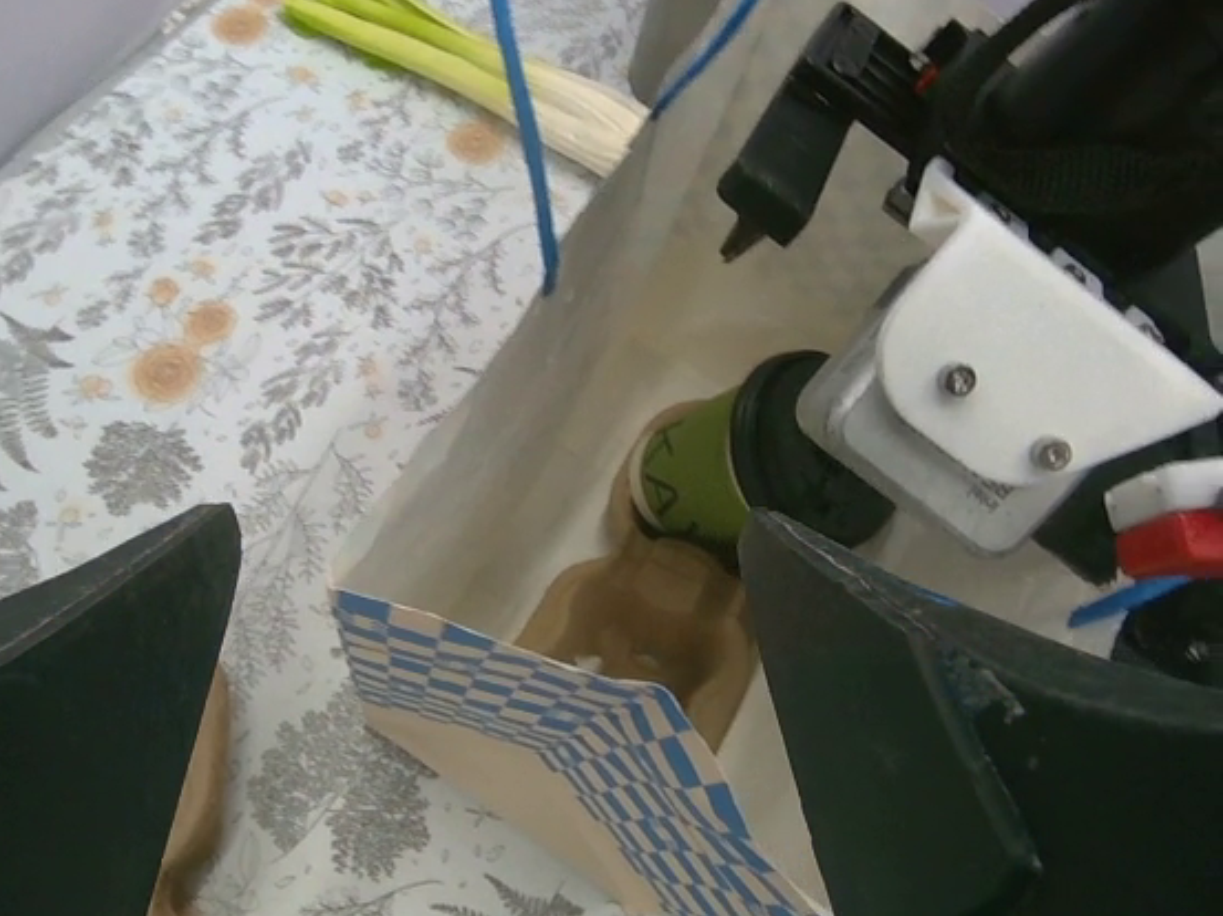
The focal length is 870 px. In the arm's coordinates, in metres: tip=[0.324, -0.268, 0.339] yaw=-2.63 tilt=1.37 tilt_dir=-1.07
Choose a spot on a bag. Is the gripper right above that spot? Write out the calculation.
Bag: pixel (596, 764)
Where the gripper would land: (462, 653)
Error right in the picture ≈ 0.042 m
Error up in the picture ≈ -0.023 m
Picture right, in the arm's axes = (cos(yaw), sin(yaw)) = (cos(-2.63), sin(-2.63)) = (-0.872, -0.490)
Picture up, in the arm's axes = (-sin(yaw), cos(yaw)) = (0.490, -0.872)
Move = error right · picture right + error up · picture up = 0.042 · (-0.872, -0.490) + (-0.023) · (0.490, -0.872) = (-0.048, -0.001) m
New position = tip + move = (0.324, -0.268) + (-0.048, -0.001) = (0.276, -0.269) m
Distance to move = √((-0.048)² + (-0.001)²) = 0.048 m
Lined up (within 0.02 m)? 0.048 ≥ 0.02, so no
